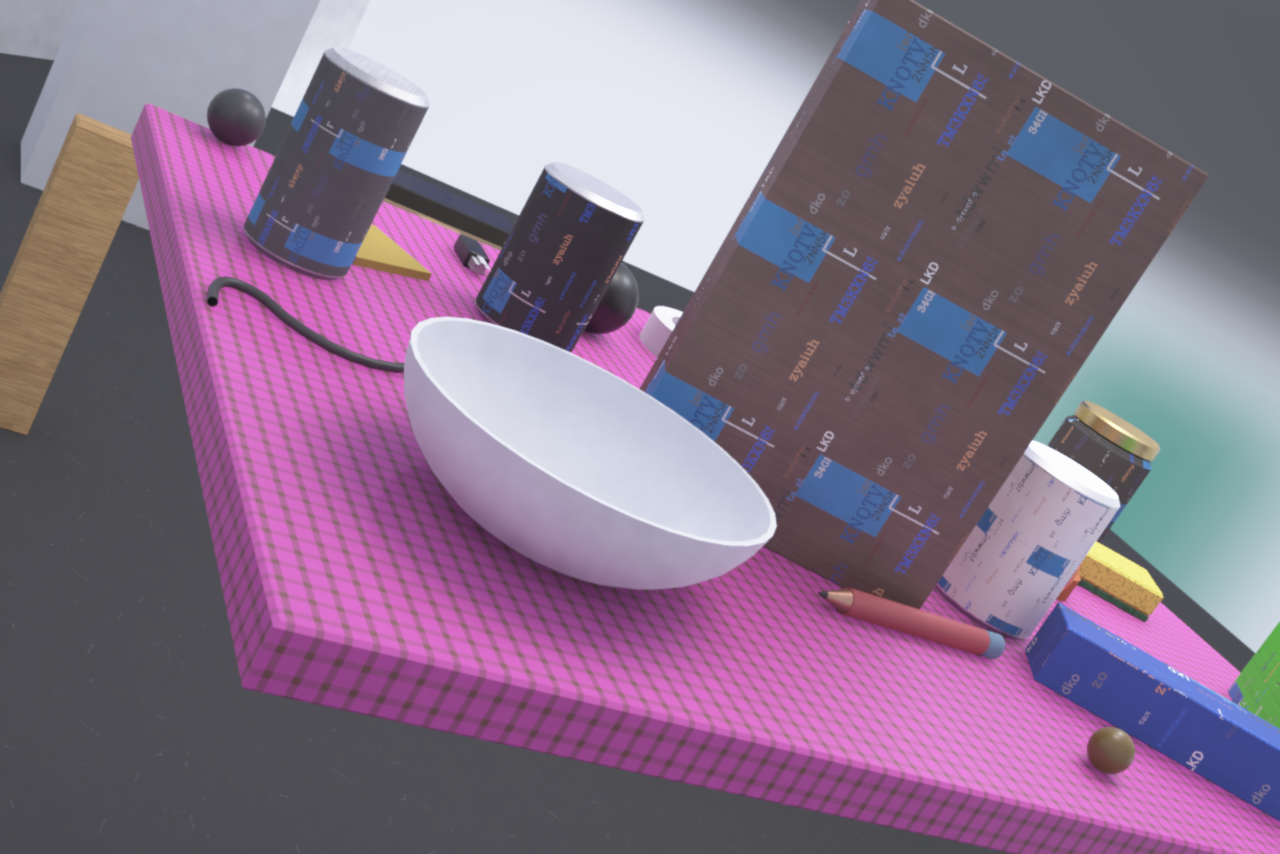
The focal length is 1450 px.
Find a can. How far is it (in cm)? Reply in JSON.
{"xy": [559, 256], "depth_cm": 92.3}
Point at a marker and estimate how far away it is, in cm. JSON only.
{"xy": [915, 622], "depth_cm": 81.5}
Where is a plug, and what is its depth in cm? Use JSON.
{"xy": [472, 255], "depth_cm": 104.6}
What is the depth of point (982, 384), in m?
0.800
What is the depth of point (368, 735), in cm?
205.7
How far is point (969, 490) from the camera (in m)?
0.819
